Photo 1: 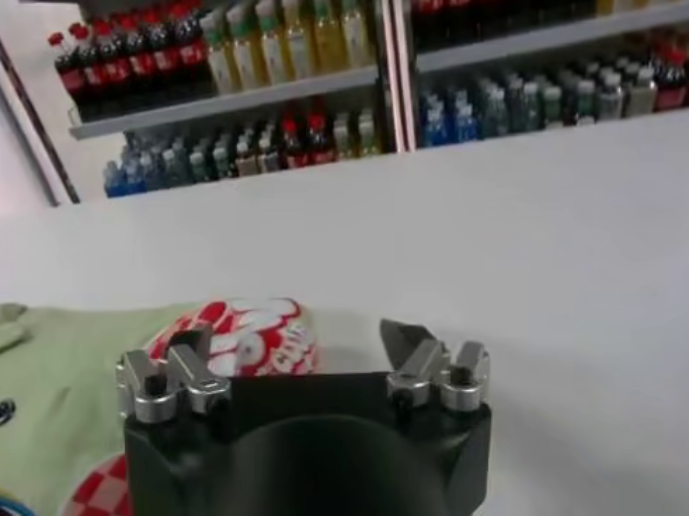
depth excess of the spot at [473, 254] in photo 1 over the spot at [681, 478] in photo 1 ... 5 in
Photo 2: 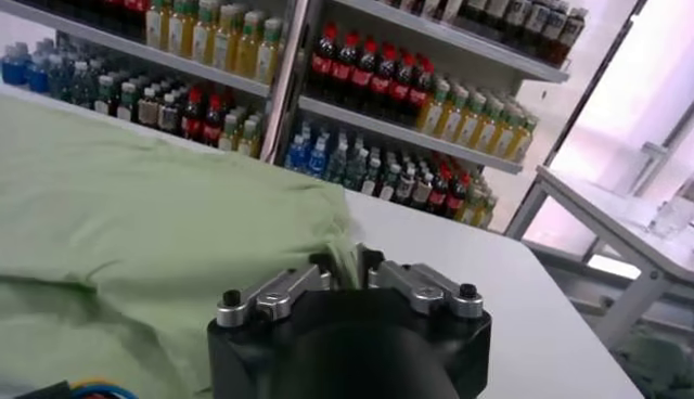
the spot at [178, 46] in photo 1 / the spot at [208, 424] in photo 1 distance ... 50 in
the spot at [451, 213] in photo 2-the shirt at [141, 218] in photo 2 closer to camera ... The shirt at [141, 218] in photo 2
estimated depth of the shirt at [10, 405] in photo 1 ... 10 in
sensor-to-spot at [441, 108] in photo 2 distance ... 51 in
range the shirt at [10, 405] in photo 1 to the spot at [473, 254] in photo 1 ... 12 in
